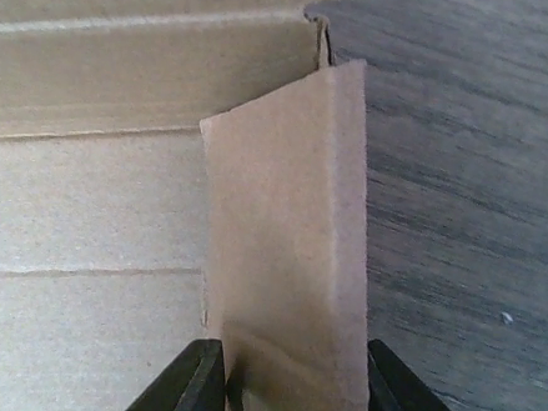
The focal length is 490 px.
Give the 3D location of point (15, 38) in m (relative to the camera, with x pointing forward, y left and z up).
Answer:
(0.121, 0.065, 0.042)

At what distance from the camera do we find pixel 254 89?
117mm

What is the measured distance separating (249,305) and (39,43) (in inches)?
3.31

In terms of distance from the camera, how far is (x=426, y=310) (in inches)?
4.50

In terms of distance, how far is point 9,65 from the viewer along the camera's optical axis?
121mm

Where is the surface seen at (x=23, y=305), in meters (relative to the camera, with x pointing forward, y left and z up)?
(0.120, 0.062, -0.025)

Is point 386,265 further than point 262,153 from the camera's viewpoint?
Yes

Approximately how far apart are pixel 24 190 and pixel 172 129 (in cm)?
4.1

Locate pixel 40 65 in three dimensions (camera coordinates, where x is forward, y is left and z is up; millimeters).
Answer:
(121, 58, 35)

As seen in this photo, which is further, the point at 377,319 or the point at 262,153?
the point at 377,319

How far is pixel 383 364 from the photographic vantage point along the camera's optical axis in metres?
0.082

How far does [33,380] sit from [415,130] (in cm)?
11.1

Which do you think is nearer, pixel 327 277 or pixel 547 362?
pixel 327 277

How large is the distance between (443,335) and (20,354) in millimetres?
102

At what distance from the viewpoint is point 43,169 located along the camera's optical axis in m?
0.122

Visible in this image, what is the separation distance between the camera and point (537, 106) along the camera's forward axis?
0.368ft

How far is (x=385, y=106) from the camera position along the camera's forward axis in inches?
4.52

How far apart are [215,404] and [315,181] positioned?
4.2 centimetres

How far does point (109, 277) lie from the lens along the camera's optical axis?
0.119 meters

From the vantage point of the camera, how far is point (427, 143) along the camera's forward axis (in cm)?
11.4

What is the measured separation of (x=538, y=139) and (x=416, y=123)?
29 millimetres
